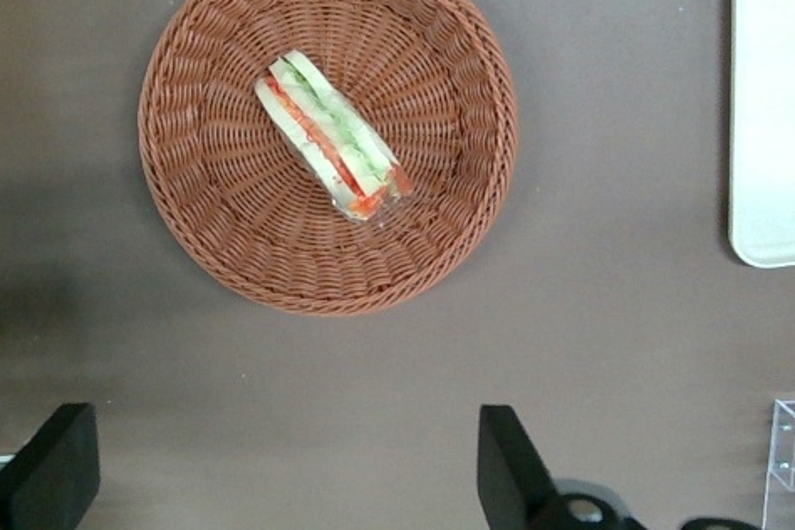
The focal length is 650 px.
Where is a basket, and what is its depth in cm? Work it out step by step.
Location: (187, 180)
Edge pixels: (138, 126), (515, 126)
Apparent size = 515 - 138 = 377 px
True size ≈ 29.3 cm
Distance from the camera = focal length · true size / apparent size = 650 · 29.3 / 377 = 50.5 cm
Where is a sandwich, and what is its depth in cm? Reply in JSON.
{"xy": [331, 136], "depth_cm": 46.0}
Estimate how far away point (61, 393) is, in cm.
62.4
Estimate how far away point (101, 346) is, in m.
0.61
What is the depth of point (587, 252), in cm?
57.2
